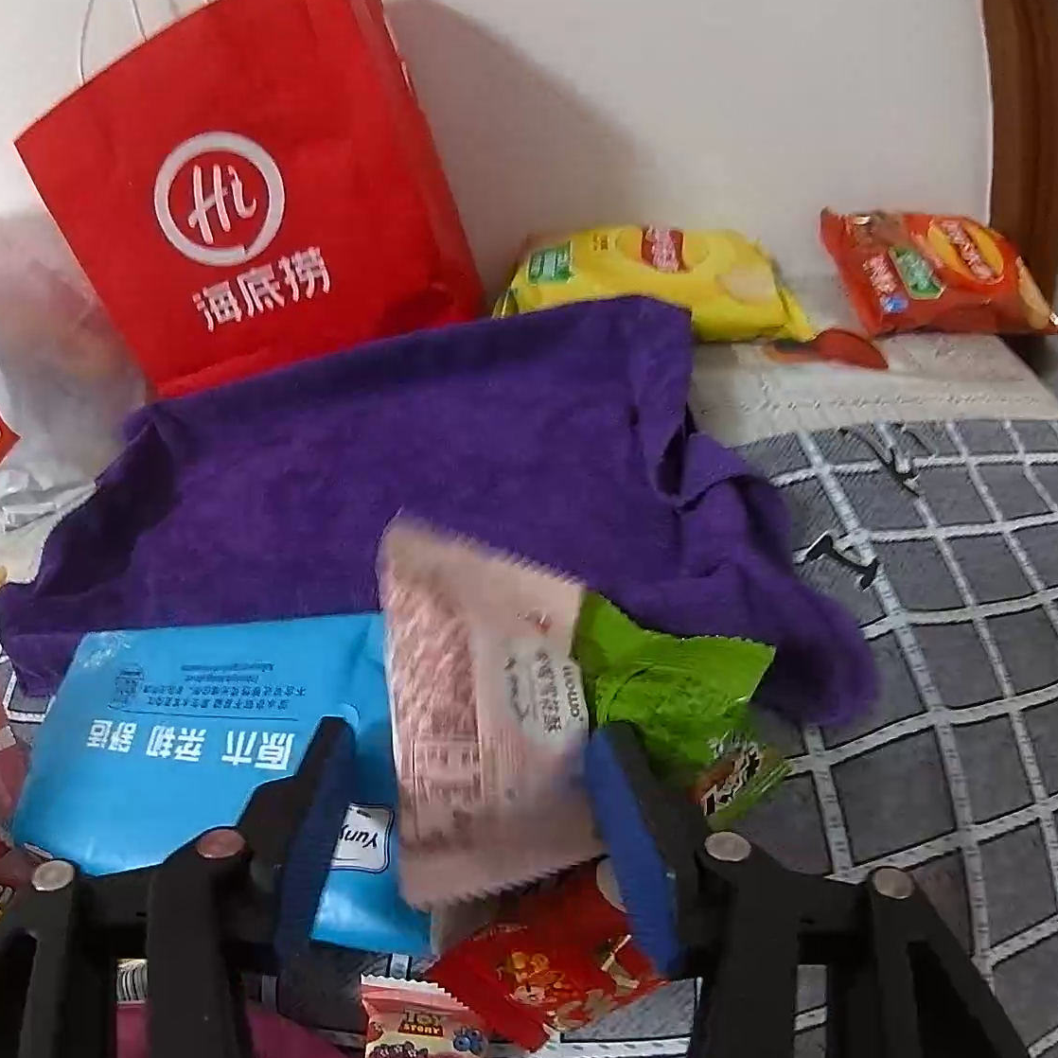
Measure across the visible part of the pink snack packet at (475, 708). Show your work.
Real span ≈ 4.2 cm
Opposite edges: (392, 714), (585, 701)
Apparent span = √((585 - 392)² + (714 - 701)²) = 193 px
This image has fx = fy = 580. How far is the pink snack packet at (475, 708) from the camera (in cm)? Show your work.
Depth = focal length × real span / apparent span = 580 × 4.2 / 193 = 12.6 cm
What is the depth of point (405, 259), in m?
0.282
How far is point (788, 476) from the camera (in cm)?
21.5
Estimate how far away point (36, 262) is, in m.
0.293
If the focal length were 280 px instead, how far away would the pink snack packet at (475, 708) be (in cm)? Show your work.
Depth = focal length × real span / apparent span = 280 × 4.2 / 193 = 6.1 cm
